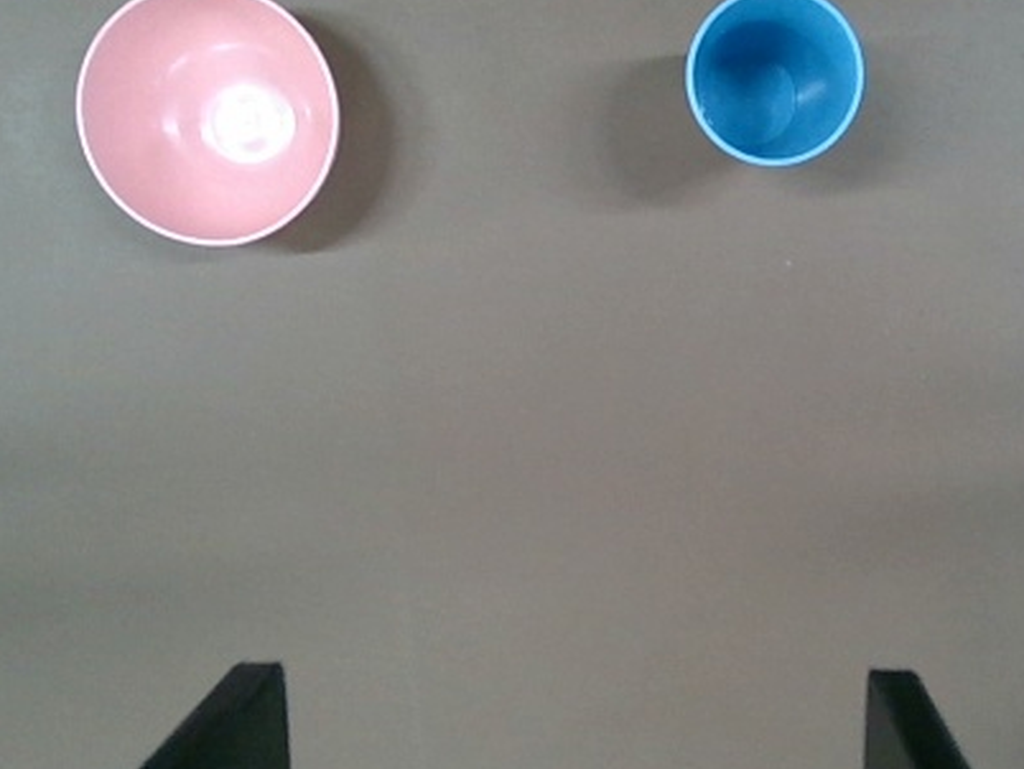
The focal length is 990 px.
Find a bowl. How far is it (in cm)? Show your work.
Location: (205, 87)
Edges: (77, 113), (337, 113)
Size in the image = 337 − 77 = 260 px
Actual size ≈ 13.1 cm
Depth = focal length × actual size / size in the image = 990 × 13.1 / 260 = 49.9 cm
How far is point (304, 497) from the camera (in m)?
0.59
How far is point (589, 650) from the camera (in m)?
0.61
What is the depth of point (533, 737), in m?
0.61
